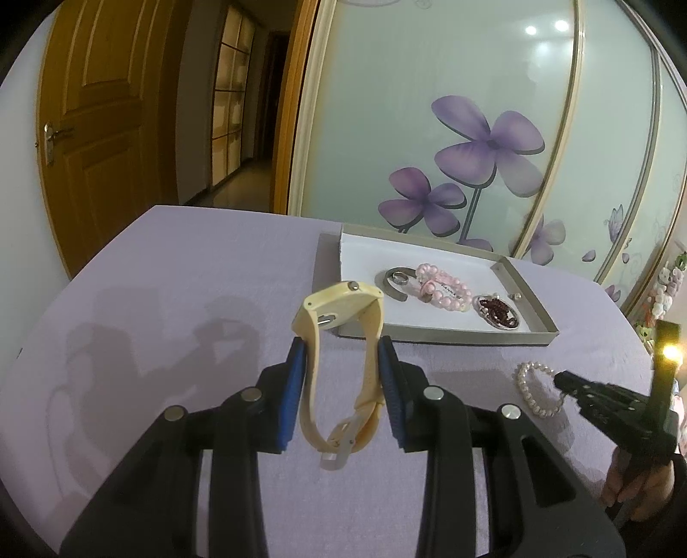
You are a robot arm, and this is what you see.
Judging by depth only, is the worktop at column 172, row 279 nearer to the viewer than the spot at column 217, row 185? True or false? True
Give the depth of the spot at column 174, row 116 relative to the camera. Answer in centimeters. 118.4cm
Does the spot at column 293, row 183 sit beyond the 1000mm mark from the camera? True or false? False
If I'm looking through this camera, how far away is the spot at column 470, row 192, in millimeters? 722mm
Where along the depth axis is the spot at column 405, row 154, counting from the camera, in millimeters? 663mm
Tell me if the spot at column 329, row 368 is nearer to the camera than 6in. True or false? False
